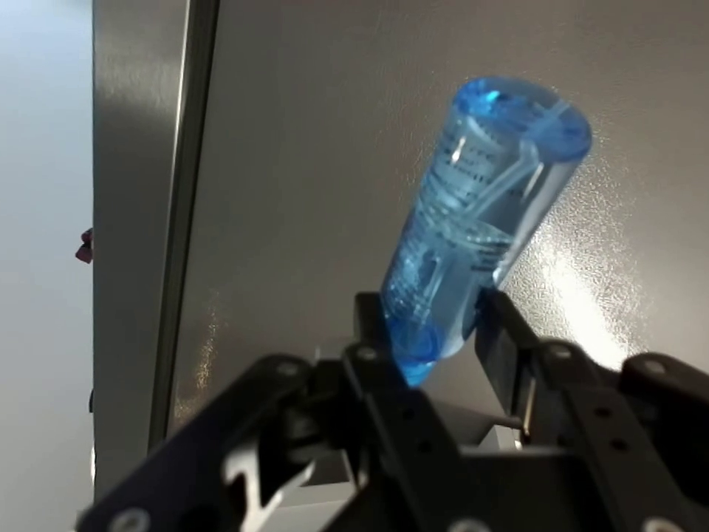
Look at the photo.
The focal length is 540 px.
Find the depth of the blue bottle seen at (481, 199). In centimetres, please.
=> 13.3
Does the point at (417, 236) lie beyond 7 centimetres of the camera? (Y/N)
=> Y
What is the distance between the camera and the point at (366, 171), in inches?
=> 17.0
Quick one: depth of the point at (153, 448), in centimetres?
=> 61.4
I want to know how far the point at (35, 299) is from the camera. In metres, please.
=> 2.084
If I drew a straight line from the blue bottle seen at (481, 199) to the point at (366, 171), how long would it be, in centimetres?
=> 30.5
